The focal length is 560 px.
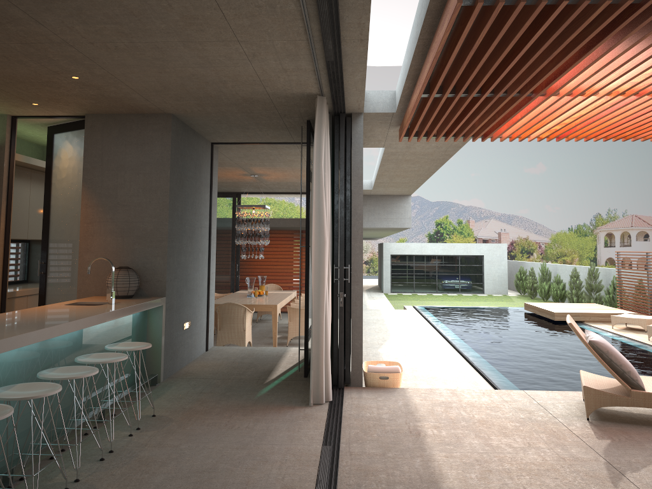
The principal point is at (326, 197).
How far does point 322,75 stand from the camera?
491 centimetres

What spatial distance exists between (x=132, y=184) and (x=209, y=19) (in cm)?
311

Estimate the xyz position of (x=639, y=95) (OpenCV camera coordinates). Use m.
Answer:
(2.69, -0.87, 4.83)

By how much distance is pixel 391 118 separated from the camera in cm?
653

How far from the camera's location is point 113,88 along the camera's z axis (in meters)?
5.36

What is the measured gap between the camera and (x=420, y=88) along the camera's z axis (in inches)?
183

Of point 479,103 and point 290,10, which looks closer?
point 290,10

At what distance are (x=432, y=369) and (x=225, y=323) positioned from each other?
131 inches

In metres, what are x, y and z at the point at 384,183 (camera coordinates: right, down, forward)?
(1.34, -0.33, 12.96)

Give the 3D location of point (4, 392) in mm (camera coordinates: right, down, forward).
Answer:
(-1838, 1115, 3214)

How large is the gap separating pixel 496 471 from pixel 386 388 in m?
2.27

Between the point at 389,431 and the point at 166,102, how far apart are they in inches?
151

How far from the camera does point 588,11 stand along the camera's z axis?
319 centimetres

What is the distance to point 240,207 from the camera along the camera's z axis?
11.7 metres

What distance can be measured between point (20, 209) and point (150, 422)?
403cm

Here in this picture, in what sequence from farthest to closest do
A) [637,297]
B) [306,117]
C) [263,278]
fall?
[263,278] → [637,297] → [306,117]

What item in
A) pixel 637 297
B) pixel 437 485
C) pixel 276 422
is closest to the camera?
pixel 437 485

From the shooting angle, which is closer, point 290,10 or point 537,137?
point 290,10

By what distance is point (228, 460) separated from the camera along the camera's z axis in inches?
151

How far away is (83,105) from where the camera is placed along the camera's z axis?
6.02m

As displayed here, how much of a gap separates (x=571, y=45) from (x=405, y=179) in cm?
861

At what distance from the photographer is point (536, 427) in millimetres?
4667

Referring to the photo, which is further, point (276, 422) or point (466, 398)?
point (466, 398)
